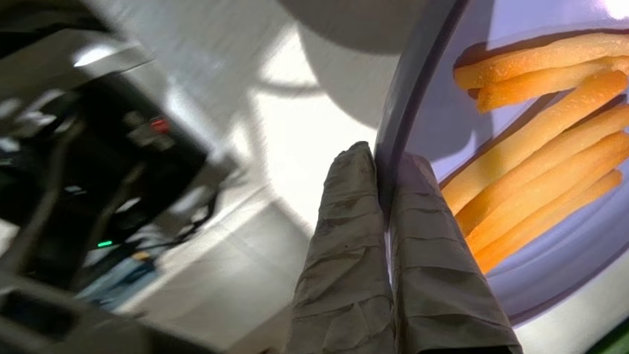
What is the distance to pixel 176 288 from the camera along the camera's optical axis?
153.1cm

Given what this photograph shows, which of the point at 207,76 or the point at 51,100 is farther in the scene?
the point at 51,100

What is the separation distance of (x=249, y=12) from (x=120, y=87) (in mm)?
716

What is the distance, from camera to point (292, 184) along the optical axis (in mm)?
285

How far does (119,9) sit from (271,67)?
70mm

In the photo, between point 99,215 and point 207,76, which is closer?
point 207,76

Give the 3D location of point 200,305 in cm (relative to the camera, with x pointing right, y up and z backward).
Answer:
(-38.3, -43.3, -162.4)

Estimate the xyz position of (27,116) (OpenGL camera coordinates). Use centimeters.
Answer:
(-46.6, 9.8, -80.1)

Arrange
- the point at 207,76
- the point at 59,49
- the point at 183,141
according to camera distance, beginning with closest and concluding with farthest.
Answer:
the point at 207,76, the point at 59,49, the point at 183,141

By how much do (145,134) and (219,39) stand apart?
0.763 m

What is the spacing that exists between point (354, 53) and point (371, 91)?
2.9cm

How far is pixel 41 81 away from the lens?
0.768 m

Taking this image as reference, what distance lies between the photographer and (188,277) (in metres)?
1.525

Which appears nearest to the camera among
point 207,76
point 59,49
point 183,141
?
point 207,76

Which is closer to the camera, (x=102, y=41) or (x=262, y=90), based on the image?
(x=262, y=90)

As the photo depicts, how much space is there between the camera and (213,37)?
21.0cm

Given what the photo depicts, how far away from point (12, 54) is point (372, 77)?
687 millimetres

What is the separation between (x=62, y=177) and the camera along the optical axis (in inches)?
35.50

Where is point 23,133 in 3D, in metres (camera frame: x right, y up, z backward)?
(-0.493, 0.074, -0.835)

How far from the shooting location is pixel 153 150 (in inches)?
37.42

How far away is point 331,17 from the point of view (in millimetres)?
228

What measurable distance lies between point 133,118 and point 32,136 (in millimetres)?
167

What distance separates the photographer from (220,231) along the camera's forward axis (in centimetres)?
143.8
